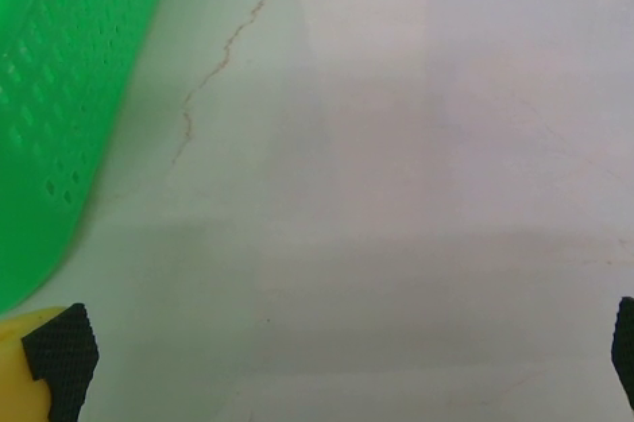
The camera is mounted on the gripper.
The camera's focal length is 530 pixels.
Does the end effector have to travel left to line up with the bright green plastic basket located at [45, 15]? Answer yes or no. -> yes
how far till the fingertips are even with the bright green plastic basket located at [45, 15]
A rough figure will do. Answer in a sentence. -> The gripper's remaining advance to be level with the bright green plastic basket located at [45, 15] is 7cm.
